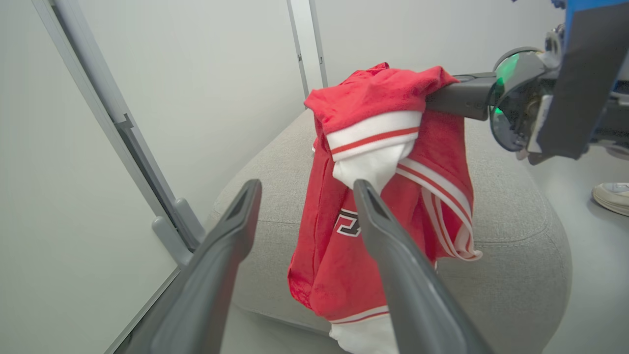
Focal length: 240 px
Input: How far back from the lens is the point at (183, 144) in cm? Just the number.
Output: 68
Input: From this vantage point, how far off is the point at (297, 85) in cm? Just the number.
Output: 140
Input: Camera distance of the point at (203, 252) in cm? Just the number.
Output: 7
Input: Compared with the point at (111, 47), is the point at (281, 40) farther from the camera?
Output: yes
